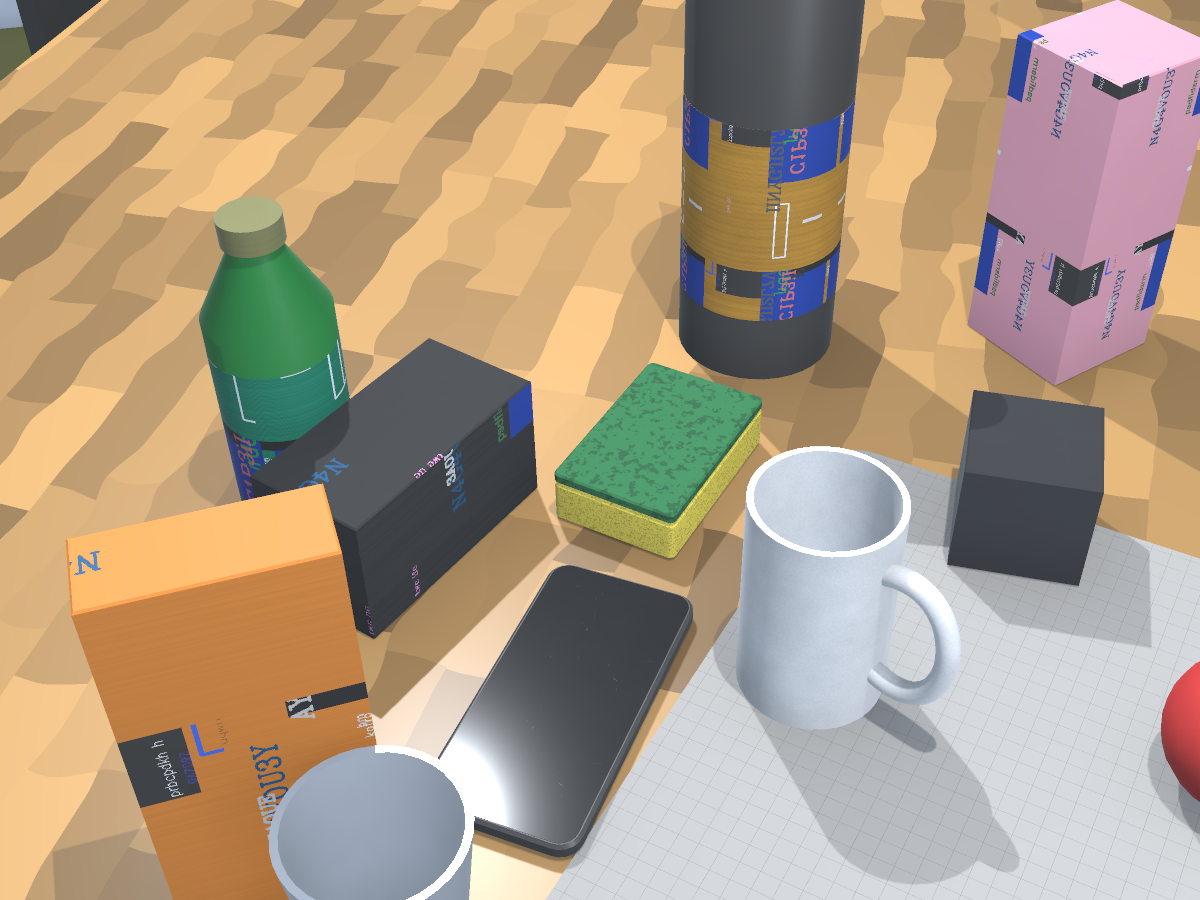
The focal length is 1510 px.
The phone near (565, 706) or the box near (1086, 187), which one's closer?
the phone
How far off is point (370, 835) from whoever took this picture?
about 55.7 centimetres
Along the viewing direction, how far away is the sponge near (658, 459)?
about 74.5 centimetres
Distance to point (1100, 574) exceeds distance to the mug near (830, 598) by how much?
about 12.1 centimetres
From the camera, how far is point (895, 456)?
about 79.0 centimetres
Please report the distance between the lens and point (810, 351).
about 84.1 centimetres
